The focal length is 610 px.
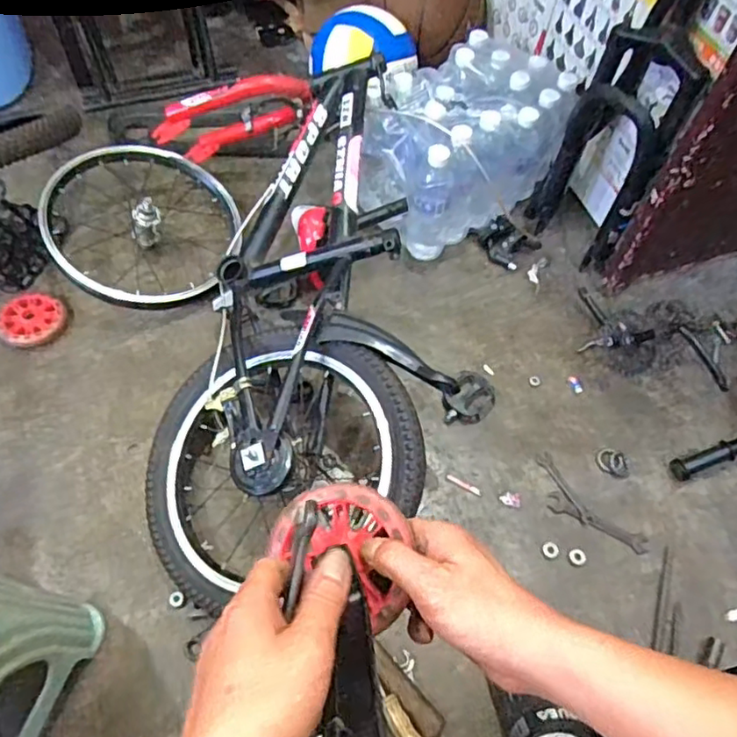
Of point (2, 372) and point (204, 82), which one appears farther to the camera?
point (204, 82)

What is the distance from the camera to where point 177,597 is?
2.591 ft

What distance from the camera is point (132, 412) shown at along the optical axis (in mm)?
924

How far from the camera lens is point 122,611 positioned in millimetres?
786

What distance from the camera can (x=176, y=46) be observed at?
4.318 ft

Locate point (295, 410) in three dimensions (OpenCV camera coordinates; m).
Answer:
(-0.110, 0.063, 0.917)

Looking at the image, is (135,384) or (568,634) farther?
(135,384)

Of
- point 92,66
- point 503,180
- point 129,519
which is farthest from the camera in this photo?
point 92,66

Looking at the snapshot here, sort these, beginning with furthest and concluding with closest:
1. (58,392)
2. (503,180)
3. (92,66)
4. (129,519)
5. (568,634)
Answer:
1. (92,66)
2. (503,180)
3. (58,392)
4. (129,519)
5. (568,634)

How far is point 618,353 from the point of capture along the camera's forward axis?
3.247 ft

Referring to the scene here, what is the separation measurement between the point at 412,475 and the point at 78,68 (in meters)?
1.072

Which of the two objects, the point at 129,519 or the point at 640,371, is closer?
the point at 129,519

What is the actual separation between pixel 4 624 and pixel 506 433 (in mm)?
677

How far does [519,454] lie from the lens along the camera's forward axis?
918 millimetres

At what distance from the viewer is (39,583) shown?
0.795 meters

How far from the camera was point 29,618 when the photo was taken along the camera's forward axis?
0.644 metres

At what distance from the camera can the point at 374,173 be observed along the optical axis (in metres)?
1.070

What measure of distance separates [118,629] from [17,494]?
0.253 m

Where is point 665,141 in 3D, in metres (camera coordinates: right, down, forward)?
(0.416, -0.317, 0.852)

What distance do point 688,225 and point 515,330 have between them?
1.039 ft

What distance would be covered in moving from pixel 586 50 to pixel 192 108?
64.8 cm

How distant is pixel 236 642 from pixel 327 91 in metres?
0.874

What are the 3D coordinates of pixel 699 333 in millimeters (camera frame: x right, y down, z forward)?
(559, -58, 1027)
